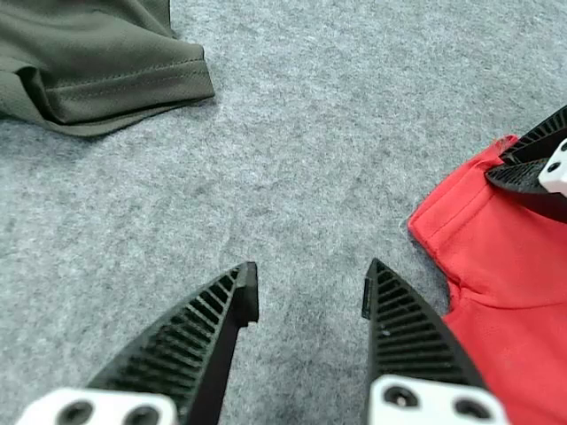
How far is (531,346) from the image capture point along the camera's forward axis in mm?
152

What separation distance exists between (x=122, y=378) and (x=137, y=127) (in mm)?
143

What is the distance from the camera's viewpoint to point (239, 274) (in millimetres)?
124

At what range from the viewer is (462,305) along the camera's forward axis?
160 mm

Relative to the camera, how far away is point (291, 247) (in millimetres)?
174

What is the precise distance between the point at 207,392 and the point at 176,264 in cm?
8.6

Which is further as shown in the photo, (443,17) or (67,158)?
(443,17)

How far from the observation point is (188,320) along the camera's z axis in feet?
0.33

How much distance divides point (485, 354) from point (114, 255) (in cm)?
15.0

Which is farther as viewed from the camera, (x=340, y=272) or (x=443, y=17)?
(x=443, y=17)

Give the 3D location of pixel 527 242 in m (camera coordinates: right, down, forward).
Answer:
(0.107, 0.015, 0.169)

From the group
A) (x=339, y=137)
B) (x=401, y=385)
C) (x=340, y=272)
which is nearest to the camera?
(x=401, y=385)

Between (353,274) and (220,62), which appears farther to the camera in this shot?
(220,62)

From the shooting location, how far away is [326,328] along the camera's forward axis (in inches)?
6.26

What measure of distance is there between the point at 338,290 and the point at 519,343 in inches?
2.74

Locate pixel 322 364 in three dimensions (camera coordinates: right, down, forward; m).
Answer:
(0.018, 0.059, 0.153)

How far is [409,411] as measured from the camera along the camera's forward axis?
71mm

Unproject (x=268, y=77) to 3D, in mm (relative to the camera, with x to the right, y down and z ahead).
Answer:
(-2, -71, 220)

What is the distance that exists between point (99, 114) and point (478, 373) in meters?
0.18

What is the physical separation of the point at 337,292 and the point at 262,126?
0.298ft

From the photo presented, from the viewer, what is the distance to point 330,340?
157 millimetres

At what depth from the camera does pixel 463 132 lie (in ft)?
0.69

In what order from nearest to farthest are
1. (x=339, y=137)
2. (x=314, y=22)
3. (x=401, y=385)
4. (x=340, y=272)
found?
(x=401, y=385) < (x=340, y=272) < (x=339, y=137) < (x=314, y=22)
